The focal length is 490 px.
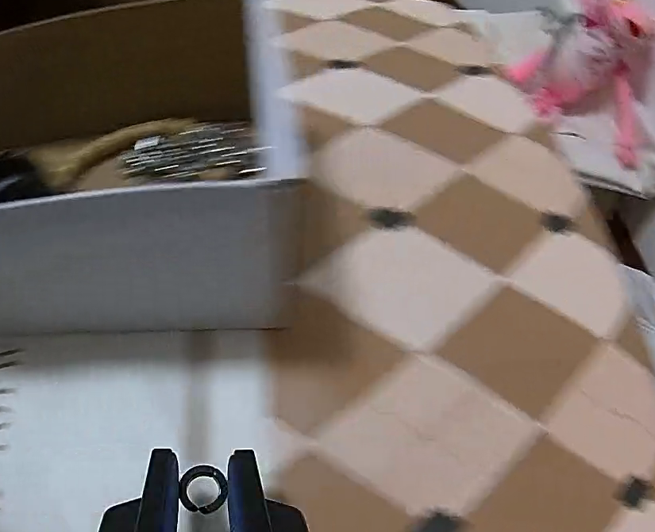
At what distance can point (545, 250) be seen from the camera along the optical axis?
202mm

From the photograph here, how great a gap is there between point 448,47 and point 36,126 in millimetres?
253

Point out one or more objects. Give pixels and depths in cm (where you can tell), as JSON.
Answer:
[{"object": "small dark ring", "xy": [203, 487]}, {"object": "checkered table", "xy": [460, 309], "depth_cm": 18.0}]

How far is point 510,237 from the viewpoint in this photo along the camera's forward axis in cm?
20.4

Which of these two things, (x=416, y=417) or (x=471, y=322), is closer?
(x=416, y=417)

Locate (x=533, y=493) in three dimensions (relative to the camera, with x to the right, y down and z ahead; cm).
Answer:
(7.4, 7.1, 14.2)

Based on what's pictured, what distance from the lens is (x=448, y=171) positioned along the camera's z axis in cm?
22.3

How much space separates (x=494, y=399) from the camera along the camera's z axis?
160 millimetres

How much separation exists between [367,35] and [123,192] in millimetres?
246

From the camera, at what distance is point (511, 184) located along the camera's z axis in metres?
0.223

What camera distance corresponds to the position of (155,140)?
21.1 centimetres

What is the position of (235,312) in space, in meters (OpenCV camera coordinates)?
(-0.030, 0.015, 0.157)

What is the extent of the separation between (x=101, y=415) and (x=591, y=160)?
0.733 meters

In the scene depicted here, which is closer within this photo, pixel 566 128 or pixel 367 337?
pixel 367 337

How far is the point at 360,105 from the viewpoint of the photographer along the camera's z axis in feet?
0.813

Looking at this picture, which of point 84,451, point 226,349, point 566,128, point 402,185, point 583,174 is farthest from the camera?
point 566,128

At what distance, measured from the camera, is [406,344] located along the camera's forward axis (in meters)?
0.170

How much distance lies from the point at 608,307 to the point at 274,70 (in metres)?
0.163
